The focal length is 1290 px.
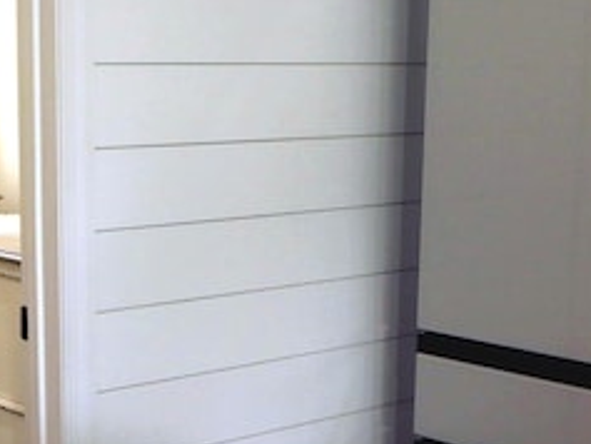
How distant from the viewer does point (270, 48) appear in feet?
7.99

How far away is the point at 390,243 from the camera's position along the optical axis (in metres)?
2.72

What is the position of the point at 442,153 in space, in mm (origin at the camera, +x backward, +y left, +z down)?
(-2515, -278, -129)

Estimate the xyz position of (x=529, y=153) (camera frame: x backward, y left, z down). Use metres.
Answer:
(-2.39, -0.42, -0.12)

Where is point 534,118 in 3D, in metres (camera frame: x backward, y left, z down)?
(-2.38, -0.43, -0.18)

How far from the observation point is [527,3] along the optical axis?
7.81 ft

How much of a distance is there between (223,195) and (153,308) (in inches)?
10.0

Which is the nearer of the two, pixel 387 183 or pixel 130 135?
pixel 130 135

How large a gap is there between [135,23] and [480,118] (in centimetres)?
67

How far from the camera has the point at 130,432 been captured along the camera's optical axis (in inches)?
90.0

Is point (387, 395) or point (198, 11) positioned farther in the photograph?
point (387, 395)

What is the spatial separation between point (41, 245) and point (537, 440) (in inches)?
38.4

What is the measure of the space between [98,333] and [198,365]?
0.24m

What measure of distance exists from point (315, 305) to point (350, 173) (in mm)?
275

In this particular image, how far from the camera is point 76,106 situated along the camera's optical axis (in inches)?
84.5

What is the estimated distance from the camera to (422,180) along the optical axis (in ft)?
8.55

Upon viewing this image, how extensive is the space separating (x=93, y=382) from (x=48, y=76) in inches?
21.0

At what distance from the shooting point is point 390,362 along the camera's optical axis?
9.03ft

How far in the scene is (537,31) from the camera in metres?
2.37

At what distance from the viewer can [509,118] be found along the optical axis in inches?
95.0
